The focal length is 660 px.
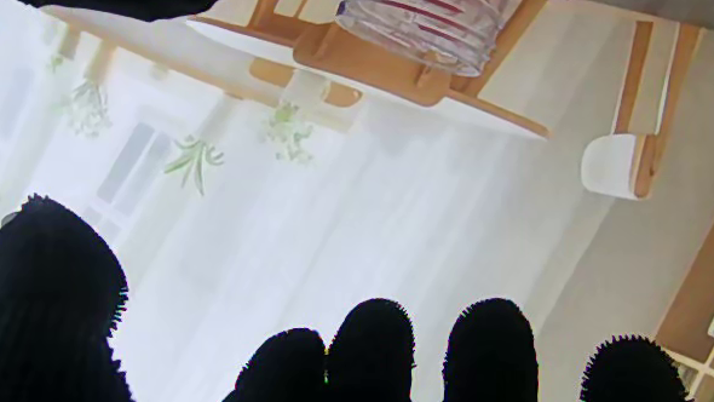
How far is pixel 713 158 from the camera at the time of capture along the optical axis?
464 mm

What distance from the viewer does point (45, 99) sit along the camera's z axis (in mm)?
774

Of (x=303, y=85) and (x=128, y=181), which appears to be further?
(x=128, y=181)

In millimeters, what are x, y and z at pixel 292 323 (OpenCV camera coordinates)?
(-55, 102, 544)

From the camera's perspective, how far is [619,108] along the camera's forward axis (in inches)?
19.73

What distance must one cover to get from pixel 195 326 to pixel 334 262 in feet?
0.476

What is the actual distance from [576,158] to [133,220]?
0.424 m

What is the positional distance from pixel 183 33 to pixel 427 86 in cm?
30.1

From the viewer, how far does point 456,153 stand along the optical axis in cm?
53.7

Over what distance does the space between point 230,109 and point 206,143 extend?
4.1 centimetres

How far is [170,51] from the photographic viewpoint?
2.349ft

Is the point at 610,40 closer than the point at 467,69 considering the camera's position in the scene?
No

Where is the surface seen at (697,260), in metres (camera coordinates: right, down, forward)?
(0.222, 0.040, 0.443)

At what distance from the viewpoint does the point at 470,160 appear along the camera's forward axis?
1.743 ft

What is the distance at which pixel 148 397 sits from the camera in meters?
0.581

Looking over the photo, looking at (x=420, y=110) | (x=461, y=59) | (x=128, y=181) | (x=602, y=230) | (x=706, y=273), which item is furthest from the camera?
(x=128, y=181)

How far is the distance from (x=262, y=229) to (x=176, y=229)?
0.330 feet

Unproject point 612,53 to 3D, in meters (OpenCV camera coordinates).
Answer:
(0.193, -0.111, 0.518)

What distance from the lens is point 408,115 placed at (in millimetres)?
568

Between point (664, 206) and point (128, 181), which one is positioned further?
point (128, 181)

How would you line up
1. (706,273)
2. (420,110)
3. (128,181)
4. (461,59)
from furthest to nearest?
(128,181) > (420,110) > (706,273) > (461,59)

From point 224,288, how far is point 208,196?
0.096 metres

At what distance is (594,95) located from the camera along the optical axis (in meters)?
0.511
